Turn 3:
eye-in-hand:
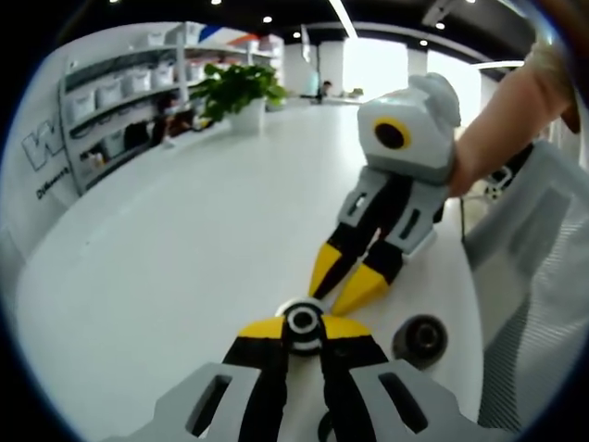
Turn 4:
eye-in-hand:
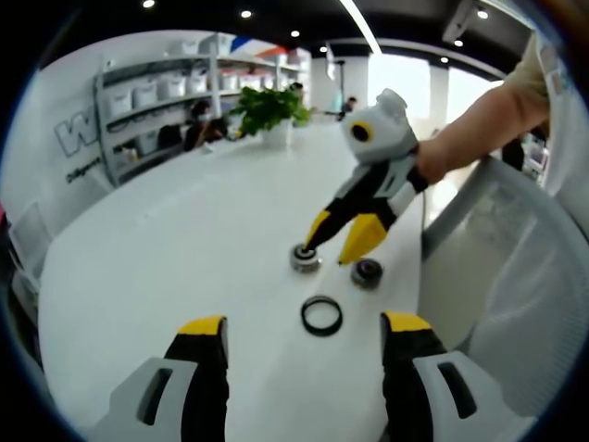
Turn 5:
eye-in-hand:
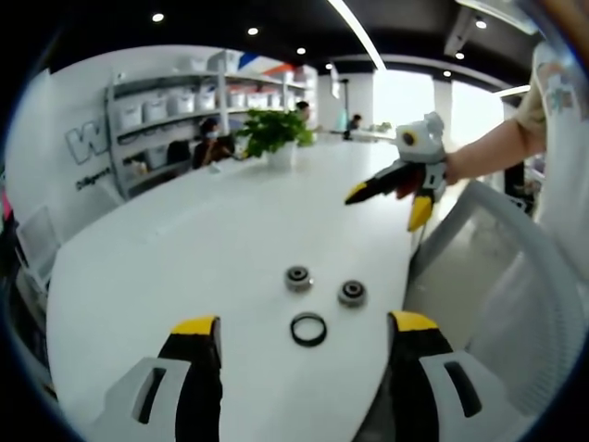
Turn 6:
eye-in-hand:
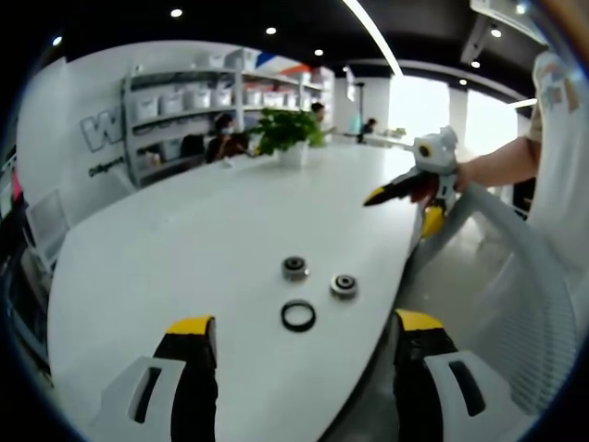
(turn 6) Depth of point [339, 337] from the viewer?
Roughly 0.211 meters from the viewpoint.
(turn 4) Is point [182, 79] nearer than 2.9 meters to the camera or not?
yes
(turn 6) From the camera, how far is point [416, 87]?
It's roughly 3.501 meters from the lens.
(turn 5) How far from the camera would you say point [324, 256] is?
That's 0.349 meters.
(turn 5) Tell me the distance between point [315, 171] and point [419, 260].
My estimate is 0.641 meters.
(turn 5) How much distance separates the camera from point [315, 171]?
Its depth is about 0.858 meters.
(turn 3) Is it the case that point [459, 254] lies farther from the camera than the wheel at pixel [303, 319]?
yes
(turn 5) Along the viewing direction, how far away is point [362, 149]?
The depth is 1.373 meters.
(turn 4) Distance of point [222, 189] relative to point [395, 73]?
Around 5.484 meters, point to point.
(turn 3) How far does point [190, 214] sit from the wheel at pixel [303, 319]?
About 0.232 meters apart.
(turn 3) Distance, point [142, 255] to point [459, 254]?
Roughly 0.398 meters in a straight line.
